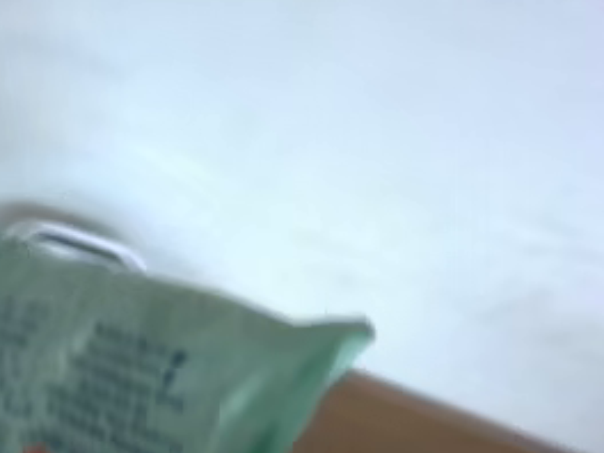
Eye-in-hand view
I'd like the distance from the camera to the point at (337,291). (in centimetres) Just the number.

51.2

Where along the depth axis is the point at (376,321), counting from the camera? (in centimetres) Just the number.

53.0

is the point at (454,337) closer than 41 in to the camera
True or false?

True

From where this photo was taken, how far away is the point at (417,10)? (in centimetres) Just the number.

34.2

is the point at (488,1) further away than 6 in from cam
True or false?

True

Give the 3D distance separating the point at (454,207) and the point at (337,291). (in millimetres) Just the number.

112

